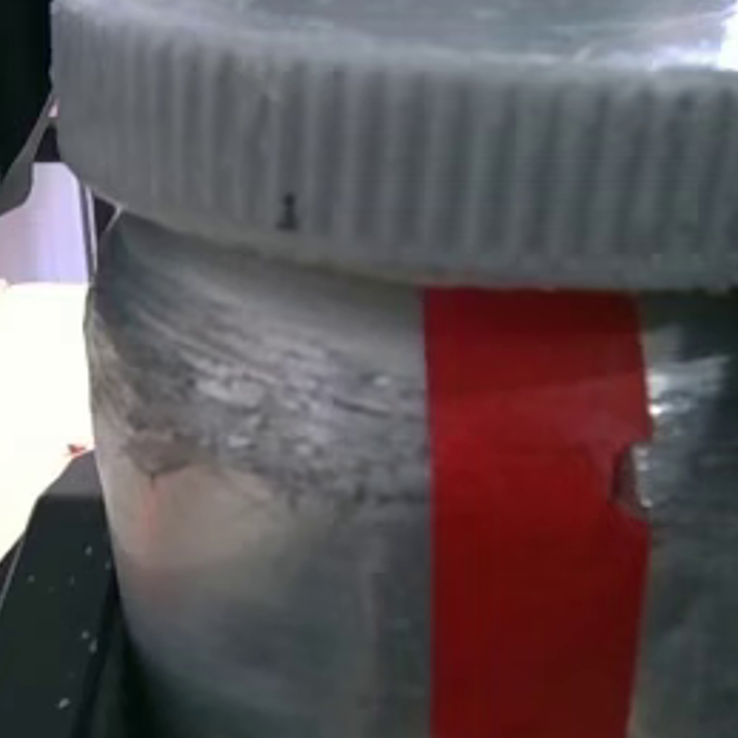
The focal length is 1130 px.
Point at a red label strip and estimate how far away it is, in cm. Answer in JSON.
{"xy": [531, 645], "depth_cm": 5.6}
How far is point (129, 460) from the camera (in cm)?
6.1
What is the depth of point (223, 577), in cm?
5.8
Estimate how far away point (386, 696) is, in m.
0.057
